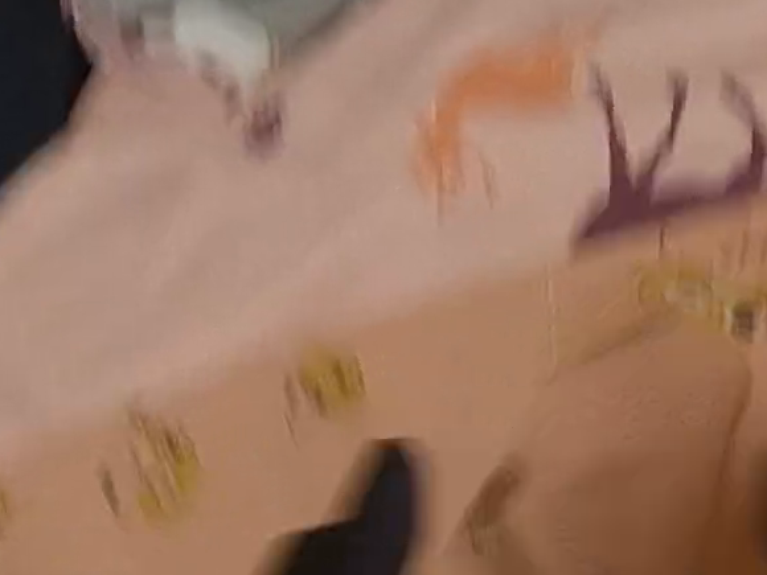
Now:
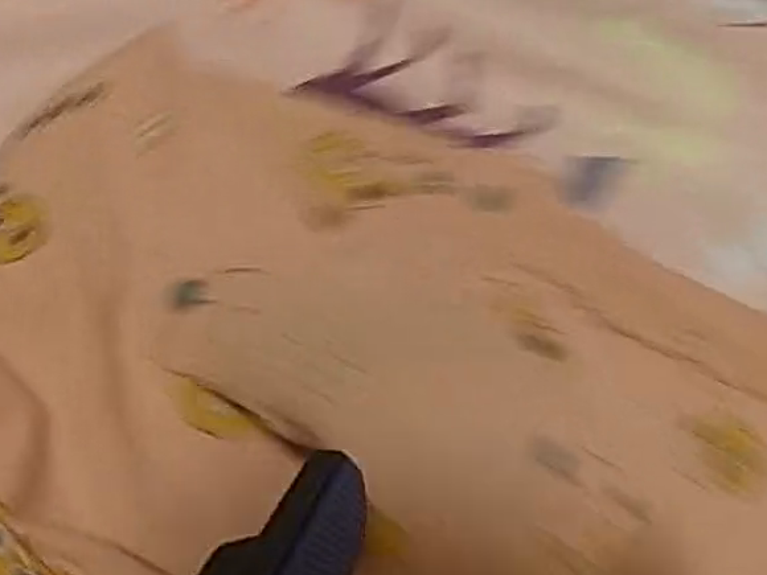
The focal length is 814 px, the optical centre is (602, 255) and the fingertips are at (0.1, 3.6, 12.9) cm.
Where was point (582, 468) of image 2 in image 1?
out of view
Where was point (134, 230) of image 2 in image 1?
[512, 521]
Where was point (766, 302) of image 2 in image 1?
out of view
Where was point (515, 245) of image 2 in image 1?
out of view
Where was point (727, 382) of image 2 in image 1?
out of view
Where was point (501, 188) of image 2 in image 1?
out of view
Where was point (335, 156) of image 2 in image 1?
[678, 297]
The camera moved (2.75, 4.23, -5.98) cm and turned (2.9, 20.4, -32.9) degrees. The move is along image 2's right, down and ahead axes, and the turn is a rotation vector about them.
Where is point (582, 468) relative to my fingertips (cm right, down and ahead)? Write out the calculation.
In image 1: out of view, so can't triangulate
Estimated depth ≈ 22.1 cm
Right of the camera = (x - centre x) * depth / focal length = (582 - 602) * 22.1 / 814 = -0.5 cm
Down from the camera = (y - centre y) * depth / focal length = (468 - 255) * 22.1 / 814 = 5.8 cm
From the fingertips = (right, down, depth) - fingertips = (-0.5, 5.8, 22.1) - (0.1, 3.6, 12.9) = (-0.6, 2.2, 9.2) cm
If I closed now, would that point be between the fingertips? no
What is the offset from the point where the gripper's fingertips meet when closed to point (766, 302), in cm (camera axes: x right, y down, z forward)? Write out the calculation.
In image 1: out of view, so can't triangulate
Estimated depth ≈ 28.1 cm
Right of the camera = (x - centre x) * depth / focal length = (766 - 602) * 28.1 / 814 = 5.7 cm
Down from the camera = (y - centre y) * depth / focal length = (302 - 255) * 28.1 / 814 = 1.6 cm
From the fingertips = (right, down, depth) - fingertips = (5.7, 1.6, 28.1) - (0.1, 3.6, 12.9) = (5.6, -2.0, 15.2) cm
If I closed now, would that point be between the fingertips? no
